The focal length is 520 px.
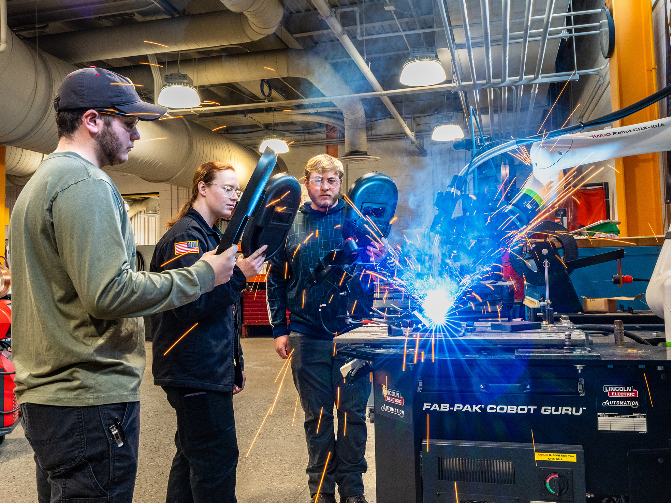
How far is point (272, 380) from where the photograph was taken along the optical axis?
5.18 m

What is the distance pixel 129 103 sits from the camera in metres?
1.24

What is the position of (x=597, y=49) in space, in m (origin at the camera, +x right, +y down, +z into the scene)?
(2.48, -1.91, 4.93)

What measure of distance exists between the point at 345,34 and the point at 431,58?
1.09 metres

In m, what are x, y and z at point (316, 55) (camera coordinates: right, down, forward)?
(-0.25, -2.63, 7.02)

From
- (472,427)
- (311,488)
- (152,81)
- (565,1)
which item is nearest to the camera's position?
(472,427)

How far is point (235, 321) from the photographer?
194 cm

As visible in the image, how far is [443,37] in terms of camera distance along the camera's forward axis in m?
6.26

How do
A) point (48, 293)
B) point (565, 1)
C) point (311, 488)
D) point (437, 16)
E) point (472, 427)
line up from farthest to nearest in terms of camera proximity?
point (437, 16) → point (565, 1) → point (311, 488) → point (472, 427) → point (48, 293)

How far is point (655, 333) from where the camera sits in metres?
1.59

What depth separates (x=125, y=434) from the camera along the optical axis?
1162mm

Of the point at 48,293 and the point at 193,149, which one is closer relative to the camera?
the point at 48,293

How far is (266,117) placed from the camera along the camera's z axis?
392 inches

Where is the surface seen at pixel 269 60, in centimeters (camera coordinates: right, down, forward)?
(-88, -255, 700)

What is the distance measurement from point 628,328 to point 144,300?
1545mm

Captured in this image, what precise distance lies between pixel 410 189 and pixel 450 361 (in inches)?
378

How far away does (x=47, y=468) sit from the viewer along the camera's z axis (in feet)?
3.65

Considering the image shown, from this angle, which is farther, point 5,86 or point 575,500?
point 5,86

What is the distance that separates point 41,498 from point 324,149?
10488 mm

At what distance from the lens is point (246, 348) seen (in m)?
7.27

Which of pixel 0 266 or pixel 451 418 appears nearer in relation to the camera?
pixel 451 418

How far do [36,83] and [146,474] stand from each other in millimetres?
4312

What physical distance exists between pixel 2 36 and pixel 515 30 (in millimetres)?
4567
